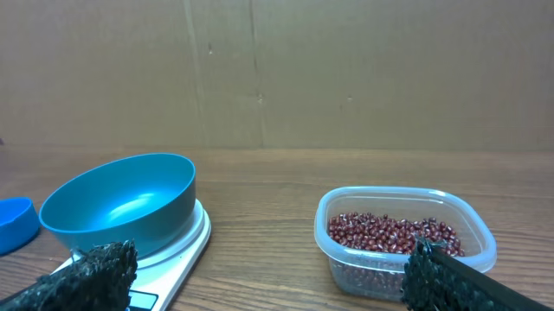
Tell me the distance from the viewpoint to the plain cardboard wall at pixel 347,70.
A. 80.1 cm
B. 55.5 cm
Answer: B. 55.5 cm
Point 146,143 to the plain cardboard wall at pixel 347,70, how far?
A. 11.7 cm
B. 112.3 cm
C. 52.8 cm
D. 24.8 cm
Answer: C. 52.8 cm
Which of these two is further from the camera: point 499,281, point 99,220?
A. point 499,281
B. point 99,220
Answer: B. point 99,220
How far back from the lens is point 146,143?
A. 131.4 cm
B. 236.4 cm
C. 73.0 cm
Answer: C. 73.0 cm
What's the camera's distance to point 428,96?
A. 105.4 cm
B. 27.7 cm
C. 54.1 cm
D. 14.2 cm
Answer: C. 54.1 cm
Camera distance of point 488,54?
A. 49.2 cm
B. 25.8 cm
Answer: A. 49.2 cm
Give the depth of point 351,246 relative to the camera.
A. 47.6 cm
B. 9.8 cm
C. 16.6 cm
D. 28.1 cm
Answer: D. 28.1 cm
